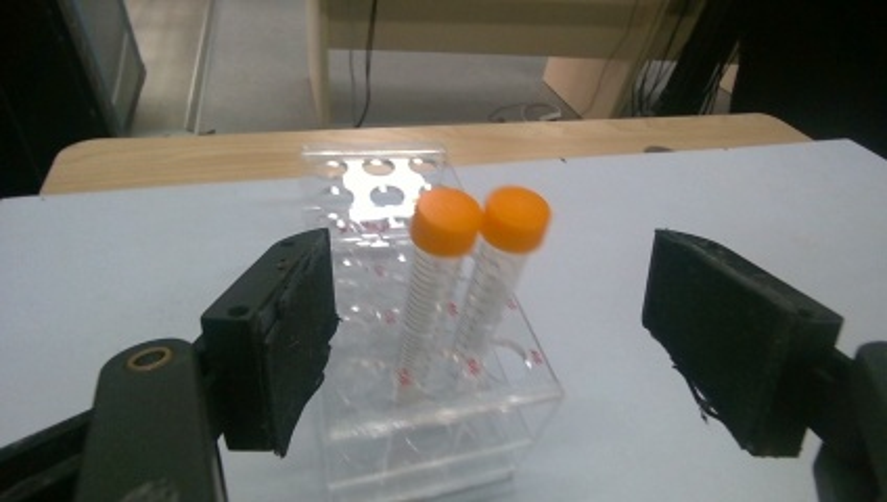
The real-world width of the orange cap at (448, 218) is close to 0.7 in.
